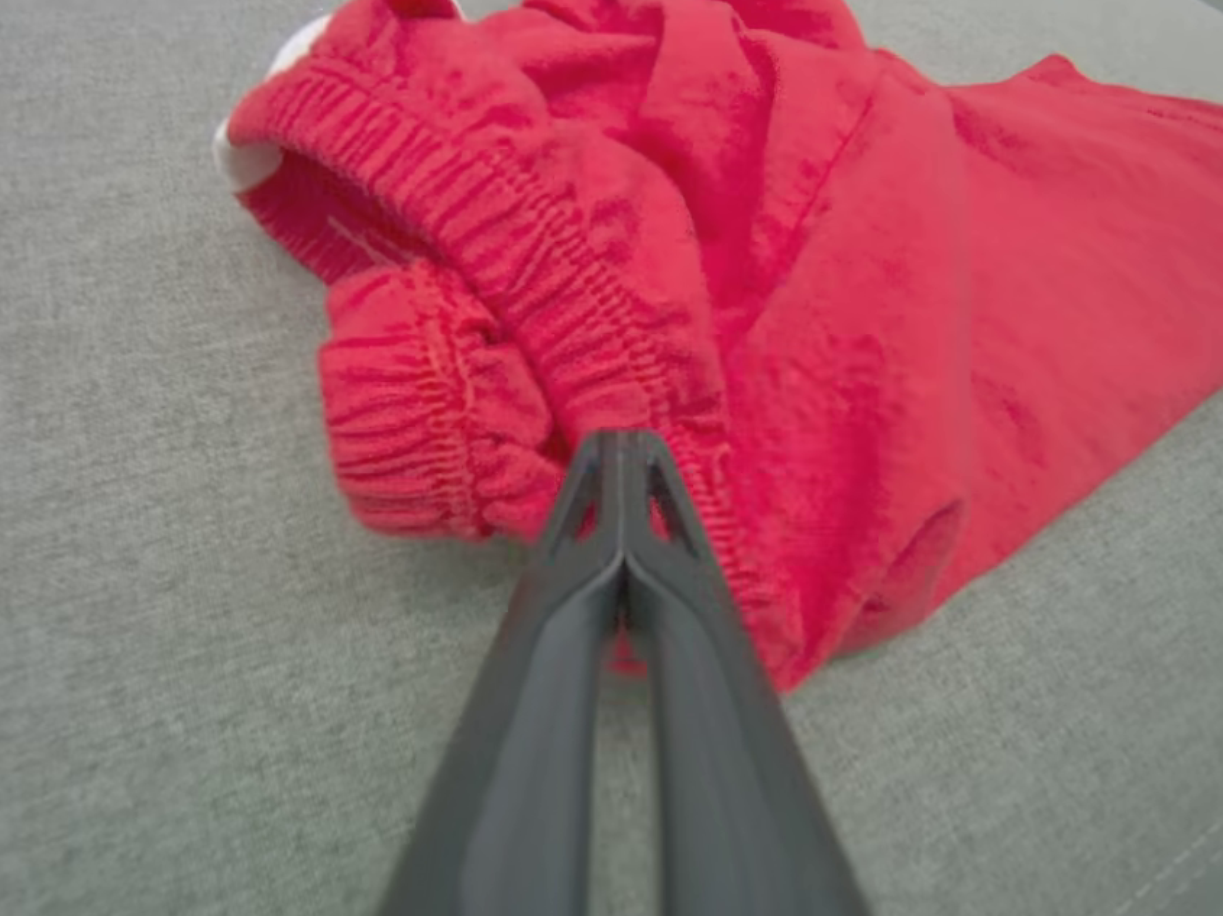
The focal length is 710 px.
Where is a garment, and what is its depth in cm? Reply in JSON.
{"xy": [641, 204], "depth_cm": 12.2}
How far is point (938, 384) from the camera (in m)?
0.12
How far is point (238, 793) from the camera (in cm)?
10.0
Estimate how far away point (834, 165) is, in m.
0.15
